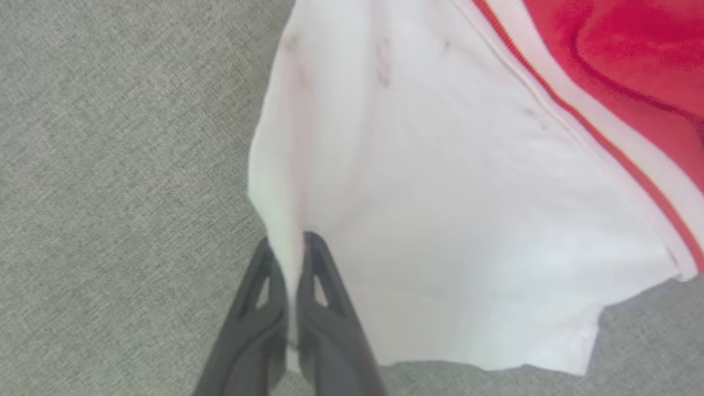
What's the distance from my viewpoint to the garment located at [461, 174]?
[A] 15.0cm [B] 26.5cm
[A]
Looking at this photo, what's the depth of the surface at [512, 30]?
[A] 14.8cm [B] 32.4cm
[A]
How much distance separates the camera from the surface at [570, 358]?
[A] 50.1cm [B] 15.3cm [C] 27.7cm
[B]
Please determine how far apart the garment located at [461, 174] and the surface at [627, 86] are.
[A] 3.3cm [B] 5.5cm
[B]
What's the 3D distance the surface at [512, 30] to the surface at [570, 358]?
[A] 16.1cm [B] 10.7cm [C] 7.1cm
[B]
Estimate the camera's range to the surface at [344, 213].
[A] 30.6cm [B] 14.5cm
[B]
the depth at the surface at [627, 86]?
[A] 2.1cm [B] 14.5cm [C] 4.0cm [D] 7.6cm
[B]
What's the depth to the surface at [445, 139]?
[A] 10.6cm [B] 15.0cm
[B]
